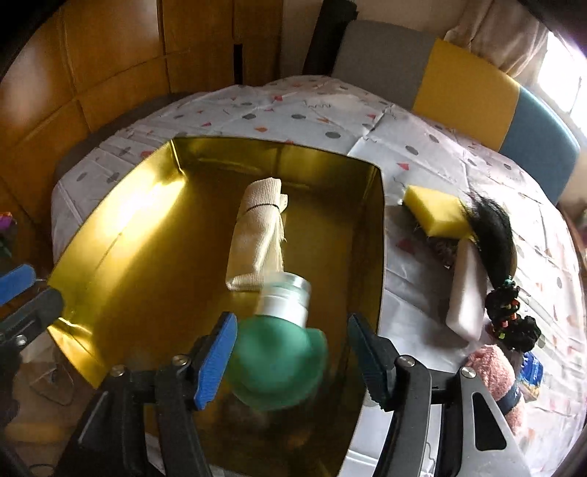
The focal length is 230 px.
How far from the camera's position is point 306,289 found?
0.527ft

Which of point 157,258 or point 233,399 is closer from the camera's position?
point 233,399

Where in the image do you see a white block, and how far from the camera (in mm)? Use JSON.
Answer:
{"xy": [467, 294], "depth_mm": 160}

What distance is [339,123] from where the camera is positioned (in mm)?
382

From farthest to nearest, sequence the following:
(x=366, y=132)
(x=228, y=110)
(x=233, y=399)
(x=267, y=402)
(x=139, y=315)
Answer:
(x=228, y=110) → (x=366, y=132) → (x=139, y=315) → (x=233, y=399) → (x=267, y=402)

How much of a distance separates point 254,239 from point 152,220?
0.151 m

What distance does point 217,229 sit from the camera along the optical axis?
0.730 feet

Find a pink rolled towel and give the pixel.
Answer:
[495, 374]

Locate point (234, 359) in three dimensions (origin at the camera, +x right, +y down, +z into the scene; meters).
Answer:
(-0.035, 0.063, 0.126)

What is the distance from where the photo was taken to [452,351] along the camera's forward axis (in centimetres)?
16.1

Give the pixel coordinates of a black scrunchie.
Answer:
(513, 323)

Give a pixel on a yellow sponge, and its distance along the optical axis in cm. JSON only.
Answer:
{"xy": [436, 211], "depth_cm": 19.9}

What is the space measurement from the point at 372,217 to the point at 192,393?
0.645 feet

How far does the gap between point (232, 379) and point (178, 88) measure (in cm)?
107.2

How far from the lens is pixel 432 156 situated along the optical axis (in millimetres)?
376

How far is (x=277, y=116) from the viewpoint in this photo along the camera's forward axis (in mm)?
386

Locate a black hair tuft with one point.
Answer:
[491, 235]

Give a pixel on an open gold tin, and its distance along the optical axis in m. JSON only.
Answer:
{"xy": [110, 228], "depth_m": 0.194}

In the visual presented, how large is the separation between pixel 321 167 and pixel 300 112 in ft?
0.857

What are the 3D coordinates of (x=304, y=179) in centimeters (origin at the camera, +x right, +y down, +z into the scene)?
(1.5, -9.1, 25.5)

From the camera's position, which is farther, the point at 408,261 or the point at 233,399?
the point at 408,261

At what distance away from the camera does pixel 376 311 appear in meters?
0.126

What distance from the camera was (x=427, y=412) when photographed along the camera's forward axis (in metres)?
0.043
